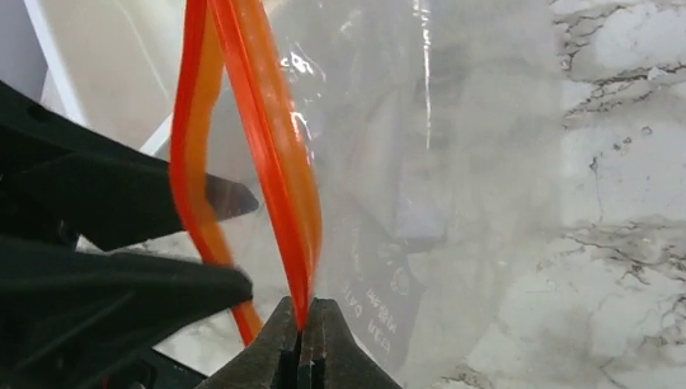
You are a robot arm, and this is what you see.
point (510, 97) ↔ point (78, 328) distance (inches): 12.9
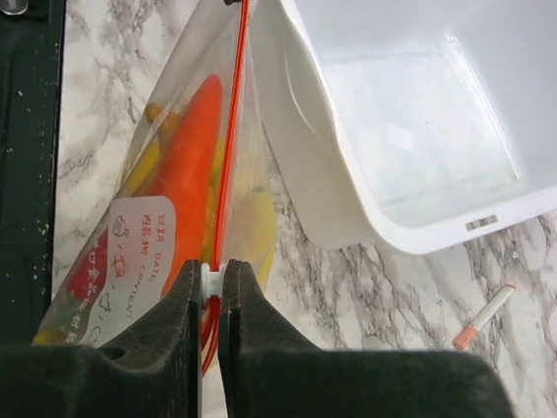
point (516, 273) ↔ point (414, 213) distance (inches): 6.6
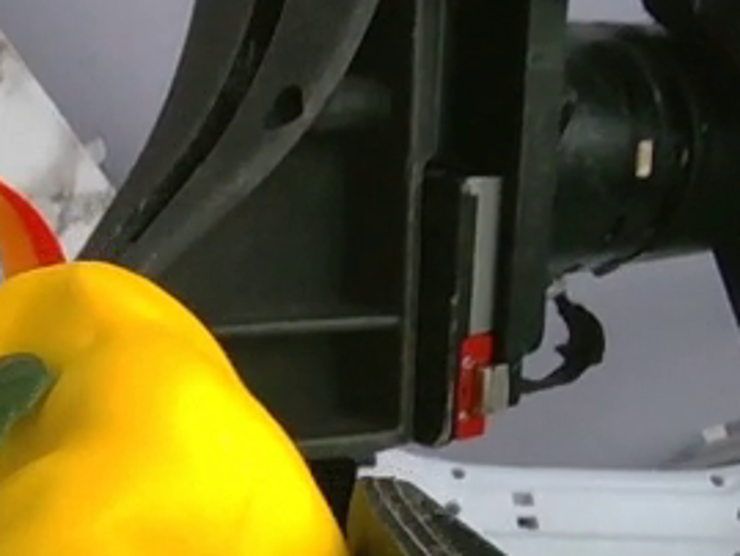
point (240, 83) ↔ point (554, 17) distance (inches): 2.2
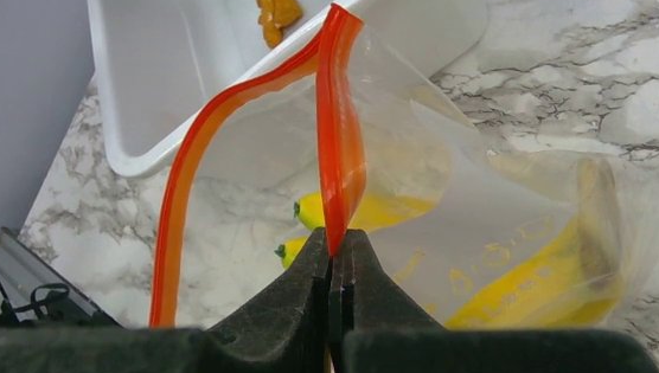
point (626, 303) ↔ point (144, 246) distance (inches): 18.5
